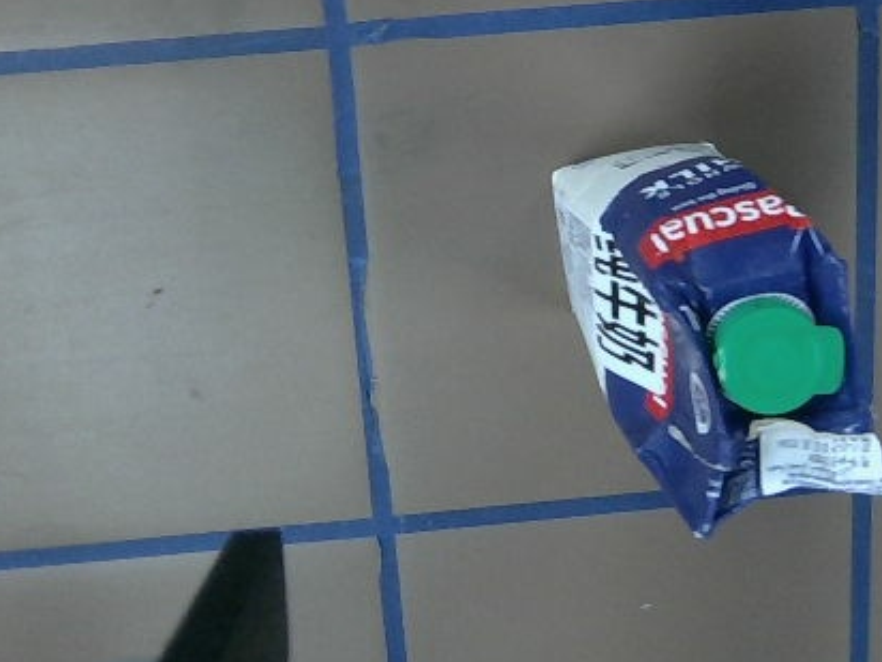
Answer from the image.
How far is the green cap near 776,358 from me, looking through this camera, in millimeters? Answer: 274 millimeters
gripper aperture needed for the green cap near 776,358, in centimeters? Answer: 4 centimeters
